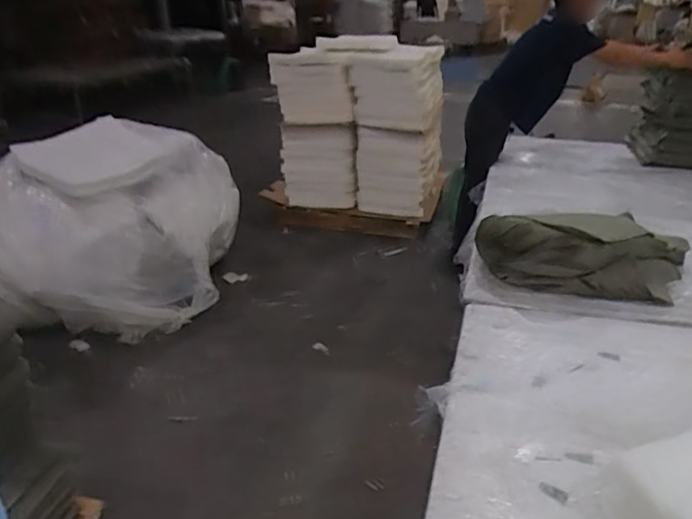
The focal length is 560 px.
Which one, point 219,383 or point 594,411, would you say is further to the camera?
point 219,383

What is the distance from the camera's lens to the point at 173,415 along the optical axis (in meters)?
2.056

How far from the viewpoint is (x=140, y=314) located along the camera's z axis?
2.359 meters

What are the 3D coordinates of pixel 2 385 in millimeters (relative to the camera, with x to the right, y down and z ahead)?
(-759, 280, 1292)

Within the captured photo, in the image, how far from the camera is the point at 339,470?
1813mm

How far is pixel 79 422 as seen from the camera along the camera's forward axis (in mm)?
1947

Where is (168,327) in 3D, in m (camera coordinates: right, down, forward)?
(-0.784, 0.301, 2.536)

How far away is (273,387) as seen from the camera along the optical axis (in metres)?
2.173

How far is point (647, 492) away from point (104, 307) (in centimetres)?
205.9

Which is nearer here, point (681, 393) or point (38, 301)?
point (681, 393)

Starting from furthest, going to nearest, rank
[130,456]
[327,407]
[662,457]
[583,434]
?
[327,407] > [130,456] > [583,434] > [662,457]

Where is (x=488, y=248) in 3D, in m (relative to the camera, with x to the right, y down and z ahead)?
(0.435, -0.033, 1.671)

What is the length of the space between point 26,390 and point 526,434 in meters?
1.130

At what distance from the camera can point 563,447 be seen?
1042 mm

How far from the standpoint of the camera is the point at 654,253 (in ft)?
4.954

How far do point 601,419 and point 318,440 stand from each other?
3.513 ft

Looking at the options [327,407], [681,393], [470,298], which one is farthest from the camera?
[327,407]

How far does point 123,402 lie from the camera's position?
209.1 cm

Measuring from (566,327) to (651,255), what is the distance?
0.371 metres

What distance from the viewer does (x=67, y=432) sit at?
1897 millimetres

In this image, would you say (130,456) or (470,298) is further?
(130,456)

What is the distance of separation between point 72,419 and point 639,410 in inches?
69.17

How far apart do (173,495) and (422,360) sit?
1.053m
